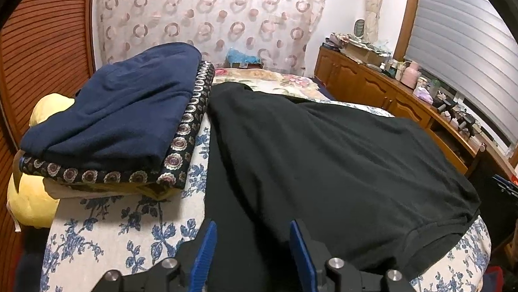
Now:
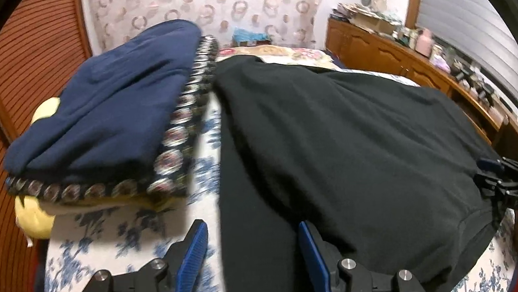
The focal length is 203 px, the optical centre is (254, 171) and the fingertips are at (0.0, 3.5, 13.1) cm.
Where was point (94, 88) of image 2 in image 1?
[109, 95]
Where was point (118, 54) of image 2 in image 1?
[129, 67]
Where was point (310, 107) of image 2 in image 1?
[284, 131]
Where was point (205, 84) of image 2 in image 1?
[201, 106]
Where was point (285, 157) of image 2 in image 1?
[256, 170]
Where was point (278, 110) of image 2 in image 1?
[258, 131]
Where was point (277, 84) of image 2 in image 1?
[259, 110]
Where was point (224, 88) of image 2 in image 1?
[216, 110]
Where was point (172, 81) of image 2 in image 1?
[178, 100]
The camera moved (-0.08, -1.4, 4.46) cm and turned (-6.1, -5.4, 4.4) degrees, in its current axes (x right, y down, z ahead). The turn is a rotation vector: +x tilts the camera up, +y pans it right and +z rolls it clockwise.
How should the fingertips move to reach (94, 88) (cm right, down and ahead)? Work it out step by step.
Same point in image 1: (109, 95)
Lens distortion: too large to triangulate
Depth by eye ~ 13.6 cm
Right of the camera ~ -15.2 cm
Down from the camera ~ -8.0 cm
Offset = (right, down, depth) - fingertips = (-15.2, -8.0, 13.6) - (0.0, 3.5, 13.1) = (-15.2, -11.5, 0.5) cm
Between the fingers? no
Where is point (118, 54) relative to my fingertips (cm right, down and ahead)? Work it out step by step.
Same point in image 1: (129, 67)
Lens distortion: too large to triangulate
Depth by eye ~ 18.7 cm
Right of the camera ~ -17.7 cm
Down from the camera ~ -15.3 cm
Offset = (right, down, depth) - fingertips = (-17.7, -15.3, 18.7) - (0.0, 3.5, 13.1) = (-17.7, -18.8, 5.6) cm
Between the fingers? no
